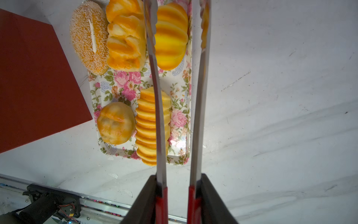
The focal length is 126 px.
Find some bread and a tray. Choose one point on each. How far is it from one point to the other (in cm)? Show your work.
Bread: at (116, 124), depth ~ 23.6 cm
Tray: at (124, 81), depth ~ 26.1 cm
Gap across the image ~ 8.1 cm
Depth gap = 26.1 - 23.6 = 2.5 cm
Total distance = sqrt(gap across the image**2 + depth gap**2) = sqrt(8.1**2 + 2.5**2) = 8.5 cm
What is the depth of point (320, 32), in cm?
18.2
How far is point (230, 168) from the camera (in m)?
0.256
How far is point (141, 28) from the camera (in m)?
0.201
